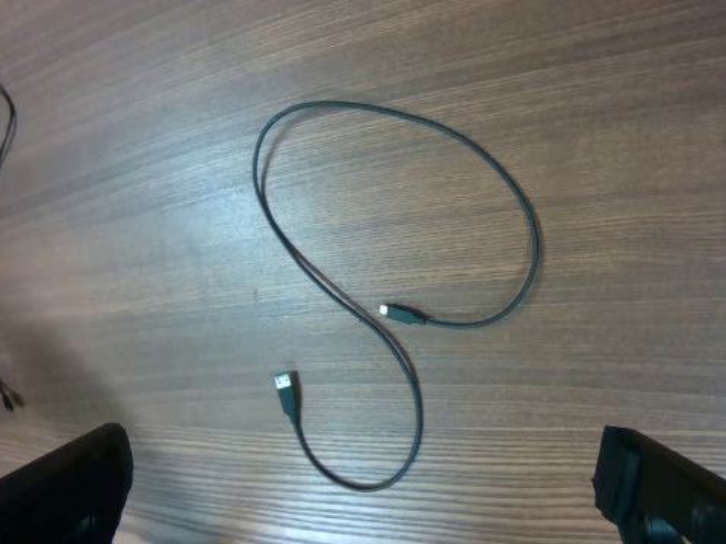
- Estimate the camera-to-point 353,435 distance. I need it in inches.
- 17.2 inches
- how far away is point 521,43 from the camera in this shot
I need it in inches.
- 14.1 inches
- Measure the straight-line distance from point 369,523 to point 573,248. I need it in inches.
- 11.7 inches
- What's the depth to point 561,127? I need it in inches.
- 13.9 inches
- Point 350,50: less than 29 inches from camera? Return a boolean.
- true
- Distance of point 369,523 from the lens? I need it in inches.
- 17.2 inches
